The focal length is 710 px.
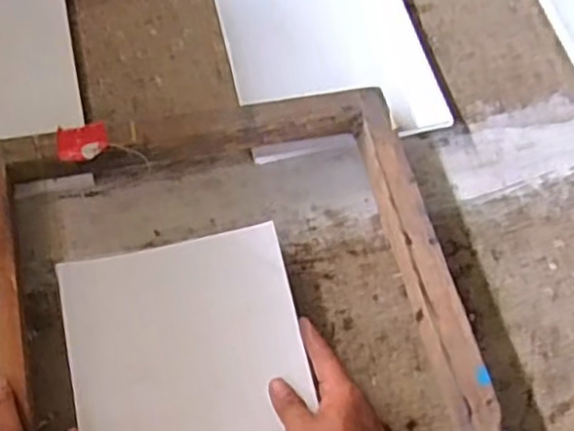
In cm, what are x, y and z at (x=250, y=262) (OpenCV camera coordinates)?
(-3.4, 4.2, 64.1)

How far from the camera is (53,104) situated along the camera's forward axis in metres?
0.69

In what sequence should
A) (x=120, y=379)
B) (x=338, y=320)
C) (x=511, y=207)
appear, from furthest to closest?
(x=511, y=207) > (x=338, y=320) > (x=120, y=379)

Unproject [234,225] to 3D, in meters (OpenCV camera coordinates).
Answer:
(-0.052, 0.010, 0.681)

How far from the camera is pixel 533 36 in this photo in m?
0.83

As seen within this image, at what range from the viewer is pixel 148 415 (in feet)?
1.92

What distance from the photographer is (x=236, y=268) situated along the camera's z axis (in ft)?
2.10

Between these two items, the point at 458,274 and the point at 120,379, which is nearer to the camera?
the point at 120,379

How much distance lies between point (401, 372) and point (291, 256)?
0.462ft

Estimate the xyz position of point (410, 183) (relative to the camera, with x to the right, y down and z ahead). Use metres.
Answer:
(0.110, -0.029, 0.668)

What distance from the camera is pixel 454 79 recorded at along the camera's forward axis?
2.608ft

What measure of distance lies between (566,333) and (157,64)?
47.7cm

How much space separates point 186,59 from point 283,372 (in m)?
0.35

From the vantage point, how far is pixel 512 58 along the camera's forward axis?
815 mm

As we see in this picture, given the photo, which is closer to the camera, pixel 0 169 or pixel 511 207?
pixel 0 169

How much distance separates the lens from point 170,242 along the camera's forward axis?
669mm

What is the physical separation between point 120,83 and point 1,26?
0.14m

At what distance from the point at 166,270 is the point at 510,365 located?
1.038ft

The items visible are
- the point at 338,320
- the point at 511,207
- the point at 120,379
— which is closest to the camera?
the point at 120,379

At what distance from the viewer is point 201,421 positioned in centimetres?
59.3

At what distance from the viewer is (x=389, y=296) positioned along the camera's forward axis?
678mm

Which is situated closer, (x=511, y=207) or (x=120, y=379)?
(x=120, y=379)

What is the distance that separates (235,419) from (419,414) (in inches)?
6.28
